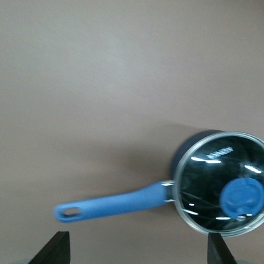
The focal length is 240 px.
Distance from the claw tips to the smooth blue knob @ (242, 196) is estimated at 0.21m.
